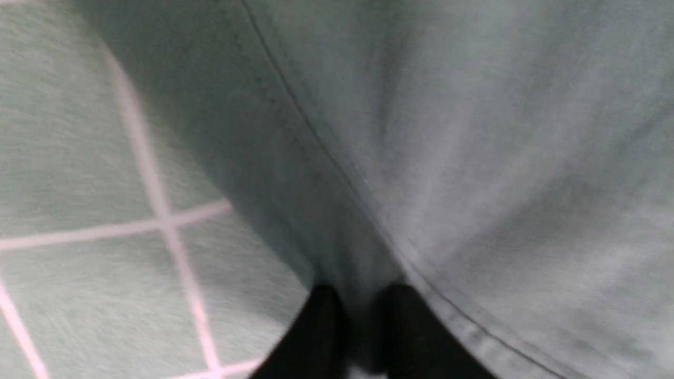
Tell me the distance from the viewpoint to the surface at (355, 110).
=> It's roughly 97mm from the lens.
distance from camera to the surface at (600, 271)?
=> Its depth is about 126mm.
Checking: how far is the surface at (169, 239) from my camera right now?
=> The camera is 108mm from the surface at (169, 239).
Is the surface at (606, 321) or the surface at (268, 185) the nearer one?
=> The surface at (268, 185) is nearer the lens.
